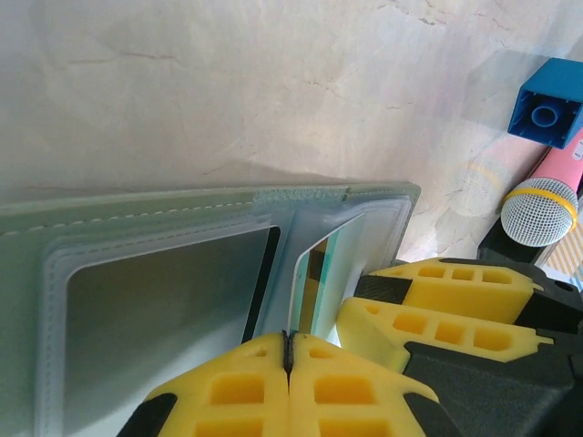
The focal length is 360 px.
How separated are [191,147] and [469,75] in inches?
5.13

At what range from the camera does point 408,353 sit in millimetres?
101

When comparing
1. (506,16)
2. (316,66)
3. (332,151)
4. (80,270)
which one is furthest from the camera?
(506,16)

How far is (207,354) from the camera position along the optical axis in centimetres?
10.5

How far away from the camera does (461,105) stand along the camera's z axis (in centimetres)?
15.8

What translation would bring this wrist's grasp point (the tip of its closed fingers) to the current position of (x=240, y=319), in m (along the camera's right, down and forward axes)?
(-0.015, -0.005, 0.016)

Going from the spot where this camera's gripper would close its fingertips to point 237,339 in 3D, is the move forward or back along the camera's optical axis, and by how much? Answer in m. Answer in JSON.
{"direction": "forward", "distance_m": 0.019}

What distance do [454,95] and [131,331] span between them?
148 millimetres

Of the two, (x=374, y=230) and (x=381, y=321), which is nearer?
(x=381, y=321)

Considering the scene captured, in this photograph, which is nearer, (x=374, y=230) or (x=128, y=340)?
(x=128, y=340)

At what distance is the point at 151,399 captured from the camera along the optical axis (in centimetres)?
6.0

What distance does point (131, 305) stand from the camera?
3.11 inches

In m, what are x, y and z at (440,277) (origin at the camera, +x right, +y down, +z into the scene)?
(0.065, 0.024, 0.151)

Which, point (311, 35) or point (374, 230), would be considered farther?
point (374, 230)

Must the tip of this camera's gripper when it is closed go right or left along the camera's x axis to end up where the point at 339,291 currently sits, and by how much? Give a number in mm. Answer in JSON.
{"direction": "right", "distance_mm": 20}

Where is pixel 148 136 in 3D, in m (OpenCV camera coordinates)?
(-0.026, -0.016, 0.068)

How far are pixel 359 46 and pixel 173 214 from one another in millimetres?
66

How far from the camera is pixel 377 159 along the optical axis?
0.427 feet

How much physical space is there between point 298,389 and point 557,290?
11.4 cm

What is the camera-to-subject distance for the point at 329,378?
0.068 meters

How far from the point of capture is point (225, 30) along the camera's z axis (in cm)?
6.9

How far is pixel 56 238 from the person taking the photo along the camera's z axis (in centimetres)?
6.4

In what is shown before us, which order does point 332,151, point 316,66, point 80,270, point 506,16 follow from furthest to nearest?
1. point 506,16
2. point 332,151
3. point 316,66
4. point 80,270

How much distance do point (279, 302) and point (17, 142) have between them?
79mm

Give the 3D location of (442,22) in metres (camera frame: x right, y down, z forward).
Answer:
(0.052, -0.066, 0.118)

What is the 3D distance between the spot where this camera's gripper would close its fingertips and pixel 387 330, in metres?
0.037

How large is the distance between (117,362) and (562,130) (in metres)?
0.245
